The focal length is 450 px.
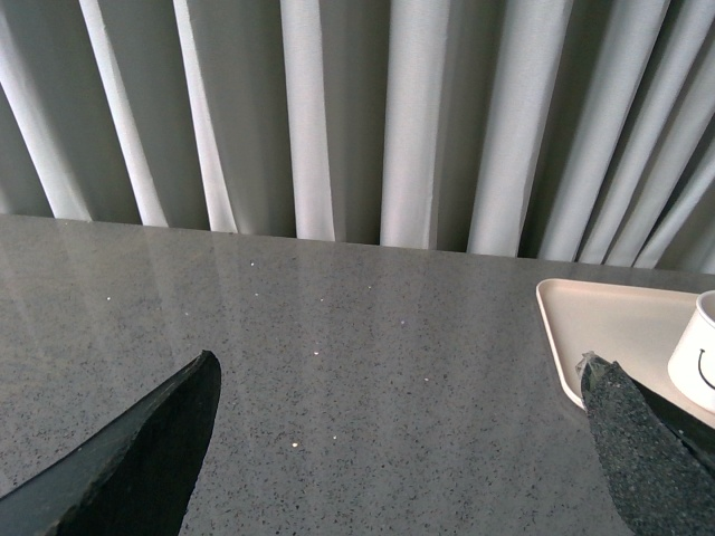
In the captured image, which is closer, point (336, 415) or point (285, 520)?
point (285, 520)

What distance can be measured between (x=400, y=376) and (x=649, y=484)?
0.360 meters

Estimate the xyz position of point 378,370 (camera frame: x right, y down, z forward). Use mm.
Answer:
(21, 94, 441)

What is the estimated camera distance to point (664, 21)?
1.535ft

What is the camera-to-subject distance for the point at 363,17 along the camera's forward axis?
525 mm

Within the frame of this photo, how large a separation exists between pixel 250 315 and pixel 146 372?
0.126m

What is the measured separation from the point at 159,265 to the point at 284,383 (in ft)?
0.978

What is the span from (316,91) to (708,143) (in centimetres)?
47.5

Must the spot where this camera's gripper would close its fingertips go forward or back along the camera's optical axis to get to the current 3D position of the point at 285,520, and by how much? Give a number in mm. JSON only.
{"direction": "forward", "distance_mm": 208}

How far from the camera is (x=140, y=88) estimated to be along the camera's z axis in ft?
1.908

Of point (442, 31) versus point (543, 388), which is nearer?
point (543, 388)

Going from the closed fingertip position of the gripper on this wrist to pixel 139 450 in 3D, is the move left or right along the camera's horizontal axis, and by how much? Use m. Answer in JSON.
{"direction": "left", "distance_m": 0.043}

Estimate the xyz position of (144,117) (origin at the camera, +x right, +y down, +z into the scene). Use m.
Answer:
(-0.289, -0.214, 0.603)

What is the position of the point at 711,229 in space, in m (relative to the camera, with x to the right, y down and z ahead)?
(0.485, -0.062, 0.605)

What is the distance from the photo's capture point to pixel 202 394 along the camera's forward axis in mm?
89

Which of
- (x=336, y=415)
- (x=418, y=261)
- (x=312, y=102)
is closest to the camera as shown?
(x=336, y=415)

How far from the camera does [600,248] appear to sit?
62.6 centimetres

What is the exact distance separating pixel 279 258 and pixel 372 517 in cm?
39.0

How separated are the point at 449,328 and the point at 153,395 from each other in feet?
1.457

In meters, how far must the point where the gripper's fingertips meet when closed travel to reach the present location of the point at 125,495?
0.057

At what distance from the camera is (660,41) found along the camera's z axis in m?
0.475

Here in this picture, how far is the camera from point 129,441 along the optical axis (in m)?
0.070

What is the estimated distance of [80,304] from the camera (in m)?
0.527

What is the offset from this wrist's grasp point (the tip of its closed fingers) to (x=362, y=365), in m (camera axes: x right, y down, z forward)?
(-0.003, 0.069, 0.343)

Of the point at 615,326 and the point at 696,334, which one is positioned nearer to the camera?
the point at 696,334

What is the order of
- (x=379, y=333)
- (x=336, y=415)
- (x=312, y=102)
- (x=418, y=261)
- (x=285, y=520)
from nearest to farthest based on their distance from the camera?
(x=285, y=520) < (x=336, y=415) < (x=379, y=333) < (x=312, y=102) < (x=418, y=261)

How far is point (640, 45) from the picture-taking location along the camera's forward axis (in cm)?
46.4
